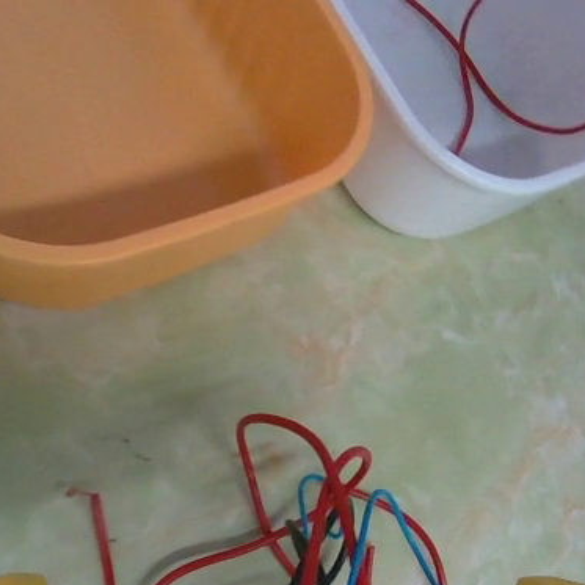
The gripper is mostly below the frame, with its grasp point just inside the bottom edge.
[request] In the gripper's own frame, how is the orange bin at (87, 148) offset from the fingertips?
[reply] 8.0 cm to the left; 3.2 cm up; 19.0 cm forward.
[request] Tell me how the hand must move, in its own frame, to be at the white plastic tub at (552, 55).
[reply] 14.0 cm to the right; 6.3 cm up; 29.6 cm forward.
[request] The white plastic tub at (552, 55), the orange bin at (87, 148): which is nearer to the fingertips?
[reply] The orange bin.
